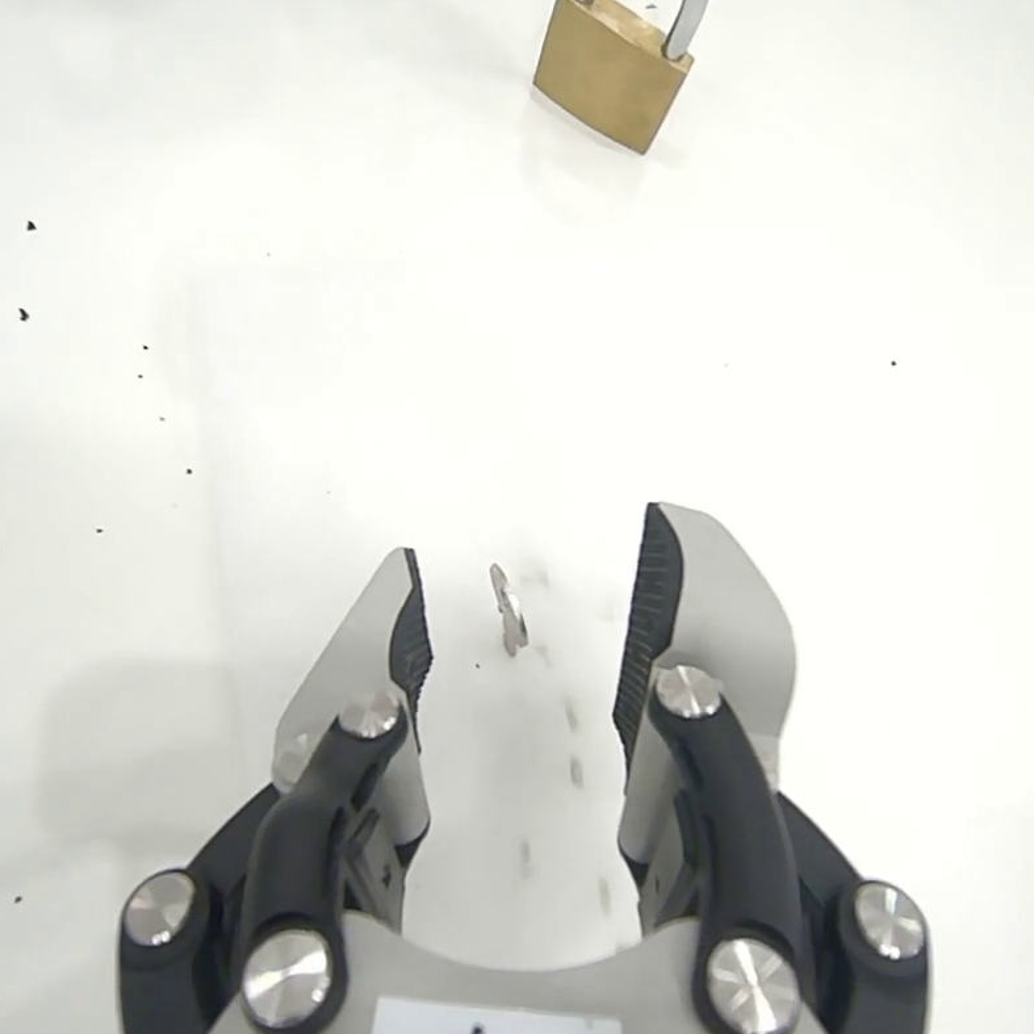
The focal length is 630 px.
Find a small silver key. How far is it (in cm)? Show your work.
Location: (511, 607)
Edge pixels: (500, 565), (519, 651)
Apparent span = √((519 - 500)² + (651 - 565)²) = 88 px
Actual span ≈ 2.3 cm
Depth = focal length × actual span / apparent span = 630 × 2.3 / 88 = 16.5 cm
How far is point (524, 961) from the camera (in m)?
0.144
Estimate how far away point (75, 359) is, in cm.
15.4
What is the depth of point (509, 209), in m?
0.191
